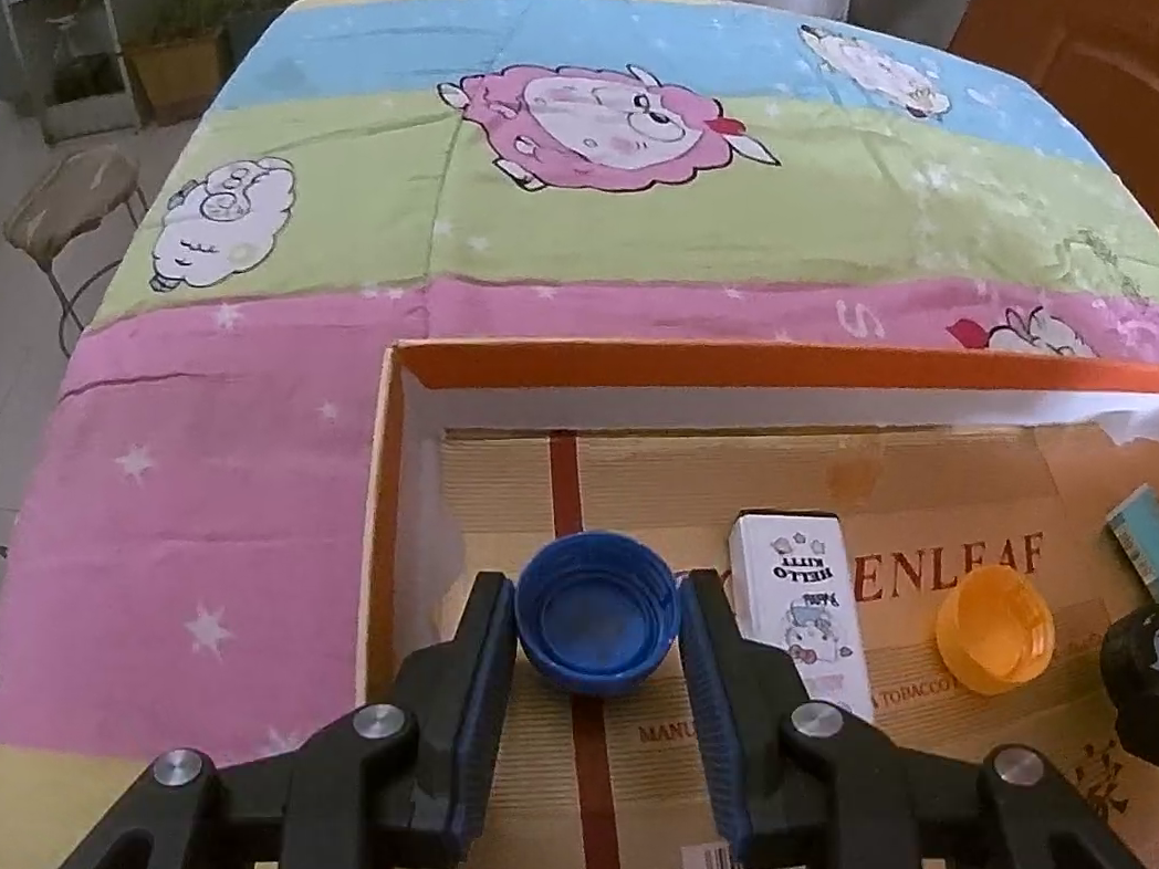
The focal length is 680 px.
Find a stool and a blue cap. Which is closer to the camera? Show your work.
Stool: pixel (87, 184), depth ≈ 76.9 cm
Blue cap: pixel (597, 613), depth ≈ 12.6 cm
Compare the depths: 12.6 < 76.9
Answer: blue cap
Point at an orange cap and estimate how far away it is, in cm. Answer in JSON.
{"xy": [996, 628], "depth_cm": 13.2}
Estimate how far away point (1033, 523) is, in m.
0.164
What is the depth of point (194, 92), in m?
1.271
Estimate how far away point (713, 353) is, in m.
0.145
